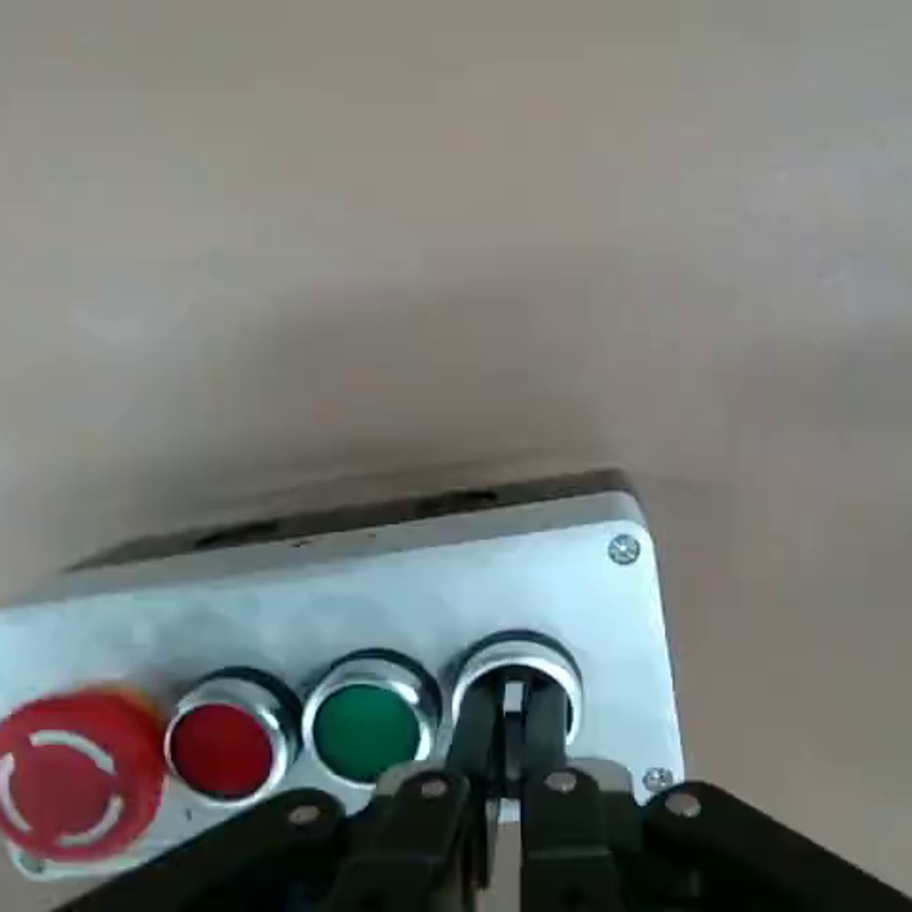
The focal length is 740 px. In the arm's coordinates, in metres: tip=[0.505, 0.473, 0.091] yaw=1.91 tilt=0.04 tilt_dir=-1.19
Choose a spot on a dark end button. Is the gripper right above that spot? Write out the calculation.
Dark end button: at (515, 690)
Spot straight below the gripper: (543, 605)
Offset right in the picture ≈ 0.000 m
Offset up in the picture ≈ 0.008 m, after correcting for the viewing angle (in raw pixels, the point is below the landing spot)
Picture right, in the arm's axes = (cos(yaw), sin(yaw)) = (cos(1.91), sin(1.91)) = (-0.333, 0.943)
Picture up, in the arm's axes = (-sin(yaw), cos(yaw)) = (-0.943, -0.333)
Move = offset right · picture right + offset up · picture up = 0.000 · (-0.333, 0.943) + 0.008 · (-0.943, -0.333) = (-0.008, -0.003) m
New position = tip + move = (0.505, 0.473) + (-0.008, -0.003) = (0.497, 0.470) m
Length of the move = √((-0.008)² + (-0.003)²) = 0.009 m
Lined up (within 0.02 m)? 0.009 < 0.02, so yes
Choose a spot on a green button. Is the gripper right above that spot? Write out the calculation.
Green button: at (371, 722)
Spot straight below the gripper: (543, 605)
Offset right in the picture ≈ -0.030 m
Offset up in the picture ≈ 0.001 m
Picture right, in the arm's axes = (cos(yaw), sin(yaw)) = (cos(1.91), sin(1.91)) = (-0.333, 0.943)
Picture up, in the arm's axes = (-sin(yaw), cos(yaw)) = (-0.943, -0.333)
Move = offset right · picture right + offset up · picture up = -0.030 · (-0.333, 0.943) + 0.001 · (-0.943, -0.333) = (0.009, -0.029) m
New position = tip + move = (0.505, 0.473) + (0.009, -0.029) = (0.514, 0.444) m
Length of the move = √(0.009² + (-0.029)²) = 0.030 m
Lined up (within 0.02 m)? 0.030 ≥ 0.02, so no
